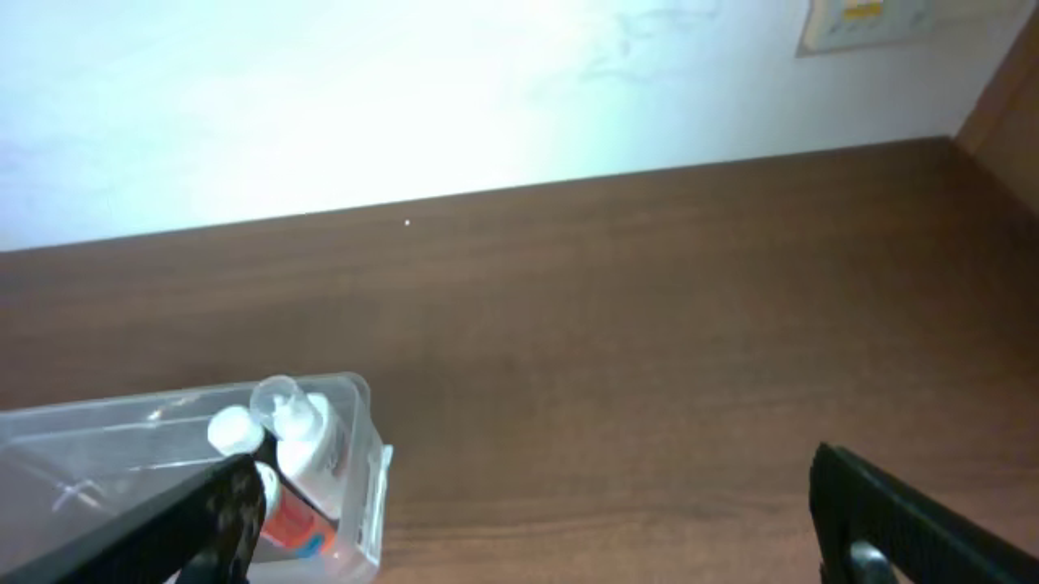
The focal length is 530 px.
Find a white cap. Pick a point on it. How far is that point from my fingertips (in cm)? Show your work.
Where the fingertips would meet: at (513, 483), depth ≈ 9.5 cm
White cap: at (236, 430), depth ≈ 34.3 cm
Ahead = object depth - fingertip depth = 34.3 - 9.5 = 24.8 cm
Right of the fingertips ≈ -18.2 cm
Down from the fingertips ≈ 5.7 cm
Straight-line distance = sqrt(ahead^2 + right^2 + down^2) = sqrt(24.8^2 + (-18.2)^2 + 5.7^2) = 31.3 cm
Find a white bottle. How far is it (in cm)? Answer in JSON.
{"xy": [297, 414], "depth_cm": 32.8}
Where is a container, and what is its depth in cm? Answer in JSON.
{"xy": [94, 455], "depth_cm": 44.1}
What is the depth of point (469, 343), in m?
0.515
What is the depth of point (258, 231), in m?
0.662
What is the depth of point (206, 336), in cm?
55.4
